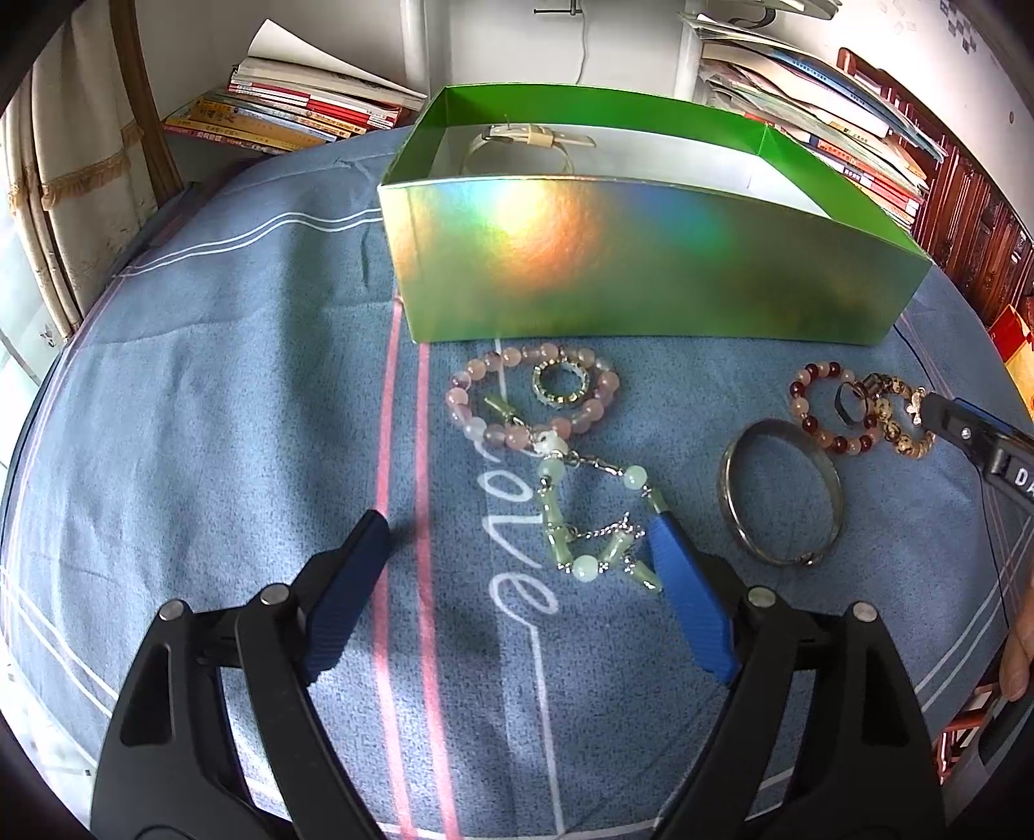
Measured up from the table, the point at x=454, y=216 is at 6.0 cm.
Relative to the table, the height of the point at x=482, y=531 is 0.0 cm.
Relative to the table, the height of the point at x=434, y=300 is 2.4 cm.
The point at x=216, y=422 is 0.0 cm above the table.
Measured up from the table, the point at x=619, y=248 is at 4.7 cm.
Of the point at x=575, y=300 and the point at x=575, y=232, the point at x=575, y=300 is lower.
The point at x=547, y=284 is 3.0 cm above the table.
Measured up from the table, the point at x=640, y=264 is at 4.0 cm.
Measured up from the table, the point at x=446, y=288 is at 3.0 cm.
